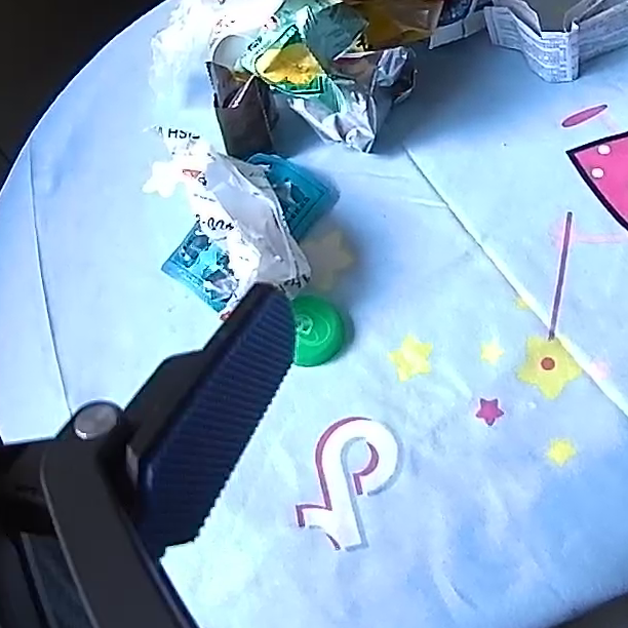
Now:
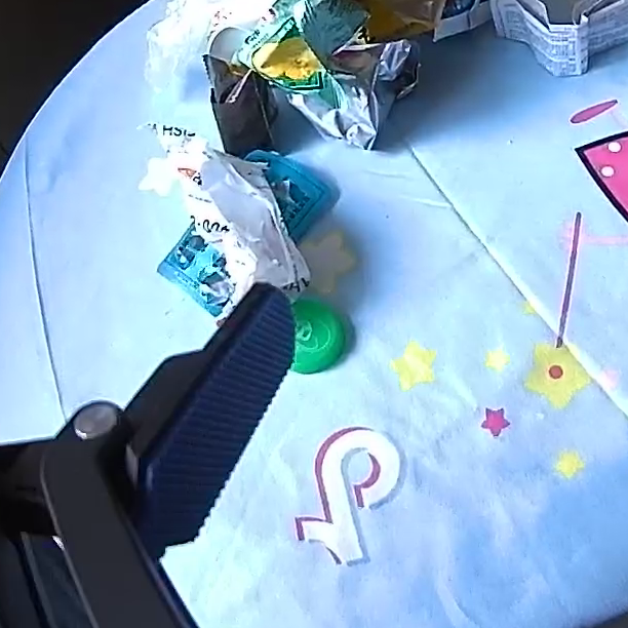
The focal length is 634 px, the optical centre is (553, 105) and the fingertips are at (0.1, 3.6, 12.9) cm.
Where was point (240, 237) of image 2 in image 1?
[244, 233]
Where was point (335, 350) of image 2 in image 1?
[334, 343]
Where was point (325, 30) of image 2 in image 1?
[326, 36]
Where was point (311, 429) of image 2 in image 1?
[311, 419]
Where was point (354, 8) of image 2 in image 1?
[353, 16]
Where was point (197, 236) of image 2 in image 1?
[201, 235]
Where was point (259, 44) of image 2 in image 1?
[261, 50]
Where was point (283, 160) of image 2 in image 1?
[284, 162]
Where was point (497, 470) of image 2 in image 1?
[491, 458]
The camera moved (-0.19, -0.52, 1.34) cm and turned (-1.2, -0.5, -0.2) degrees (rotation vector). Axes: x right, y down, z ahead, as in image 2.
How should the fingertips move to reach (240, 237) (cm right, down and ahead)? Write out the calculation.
In image 1: (244, 233)
Lens distortion: noticeable, but triangulation still works here
With the camera's turn undone = (244, 233) rotated by (1.2, 0.5, 0.2) degrees = (252, 218)
Parallax in y = 218 − 237 = -19 px
Pixels from centre = 218 − 105 = 113 px
Depth = (focal length × move down − pixels from centre × move ahead) / parallax = (634 × (-0.52) − 113 × 1.34) / (-19) = (-329.68 − 151.42) / (-19) = -481.1 / (-19) = 25.3 cm
Right of the camera ≈ -13.9 cm
Down from the camera ≈ 5.8 cm
Offset = (right, down, depth) − fingertips = (-13.9, 5.8, 25.3) − (0.1, 3.6, 12.9) = (-14.0, 2.2, 12.4) cm
If I closed now, would that point be between the fingertips? no
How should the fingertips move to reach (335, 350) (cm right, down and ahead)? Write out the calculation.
In image 1: (334, 343)
Lens distortion: noticeable, but triangulation still works here
With the camera's turn undone = (334, 343) rotated by (1.2, 0.5, 0.2) degrees = (341, 327)
Parallax in y = 327 − 350 = -23 px
Pixels from centre = 327 − 105 = 222 px
Depth = (focal length × move down − pixels from centre × move ahead) / parallax = (634 × (-0.52) − 222 × 1.34) / (-23) = (-329.68 − 297.48) / (-23) = -627.16 / (-23) = 27.3 cm
Right of the camera ≈ -10.4 cm
Down from the camera ≈ 11.7 cm
Offset = (right, down, depth) − fingertips = (-10.4, 11.7, 27.3) − (0.1, 3.6, 12.9) = (-10.5, 8.1, 14.4) cm
If I closed now, would that point be between the fingertips? no
